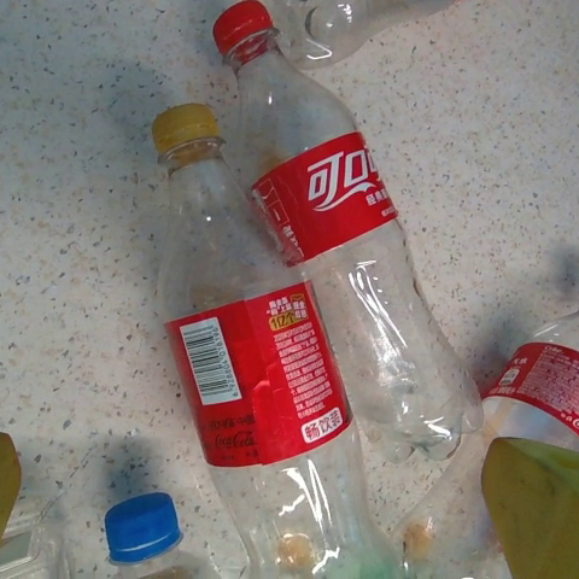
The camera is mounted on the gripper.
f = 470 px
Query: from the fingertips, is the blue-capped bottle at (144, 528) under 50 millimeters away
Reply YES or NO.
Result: NO
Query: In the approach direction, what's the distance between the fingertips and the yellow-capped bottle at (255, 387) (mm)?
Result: 78 millimeters
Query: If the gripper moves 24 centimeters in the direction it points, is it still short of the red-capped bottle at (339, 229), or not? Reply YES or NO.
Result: NO
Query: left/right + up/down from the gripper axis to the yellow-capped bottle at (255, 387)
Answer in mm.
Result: right 2 millimeters / down 45 millimeters
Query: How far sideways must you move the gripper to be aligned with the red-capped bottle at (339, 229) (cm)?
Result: right 4.1 centimeters
